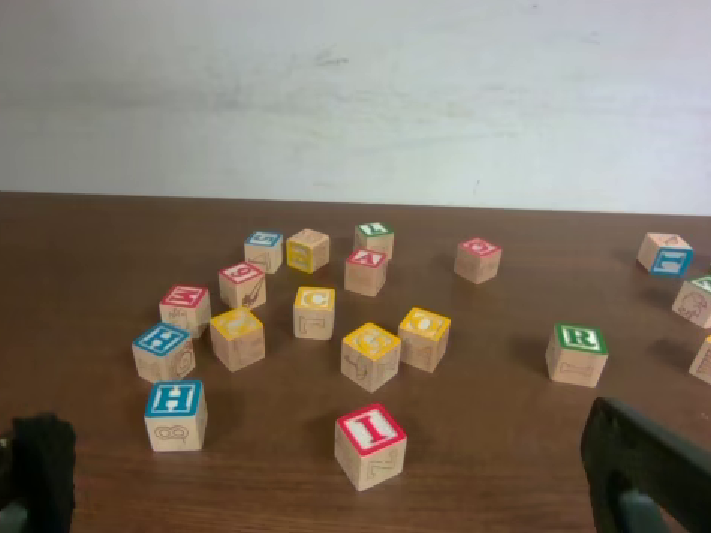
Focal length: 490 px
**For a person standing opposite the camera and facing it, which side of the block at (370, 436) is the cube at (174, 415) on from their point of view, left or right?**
right

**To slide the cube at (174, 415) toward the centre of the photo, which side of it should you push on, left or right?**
left

